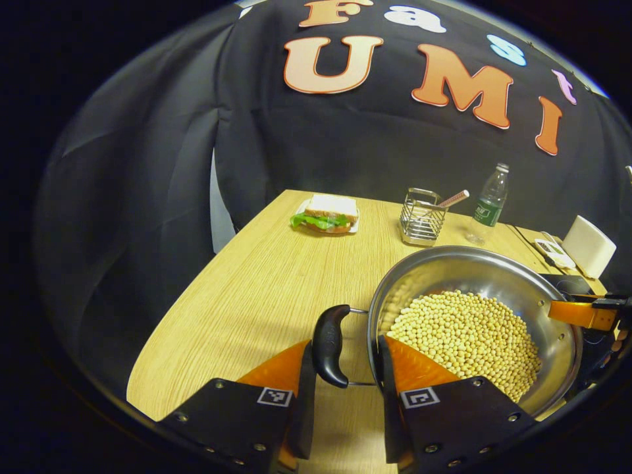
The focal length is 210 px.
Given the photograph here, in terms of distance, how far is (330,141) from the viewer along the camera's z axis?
2.047 feet

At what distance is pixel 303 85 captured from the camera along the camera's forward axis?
0.513m

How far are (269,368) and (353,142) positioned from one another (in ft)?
2.242

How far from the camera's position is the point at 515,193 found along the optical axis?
51.2 cm

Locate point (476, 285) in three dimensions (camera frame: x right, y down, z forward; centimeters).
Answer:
(22.2, 7.8, 22.4)

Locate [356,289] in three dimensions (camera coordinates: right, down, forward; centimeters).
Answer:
(5.5, 8.3, 28.2)

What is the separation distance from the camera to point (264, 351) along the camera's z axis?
186 mm

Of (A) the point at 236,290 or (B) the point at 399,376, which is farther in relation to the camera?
(A) the point at 236,290

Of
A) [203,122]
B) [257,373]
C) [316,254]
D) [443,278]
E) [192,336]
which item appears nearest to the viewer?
[257,373]

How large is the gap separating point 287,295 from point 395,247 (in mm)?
233

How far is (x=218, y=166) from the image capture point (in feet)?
2.095

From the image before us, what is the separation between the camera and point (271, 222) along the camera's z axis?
0.441 m

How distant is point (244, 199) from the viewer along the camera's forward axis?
0.755 meters

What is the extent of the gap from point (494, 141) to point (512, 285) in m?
0.613

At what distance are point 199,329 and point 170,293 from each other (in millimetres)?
508

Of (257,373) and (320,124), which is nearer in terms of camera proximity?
(257,373)

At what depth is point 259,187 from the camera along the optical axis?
784mm
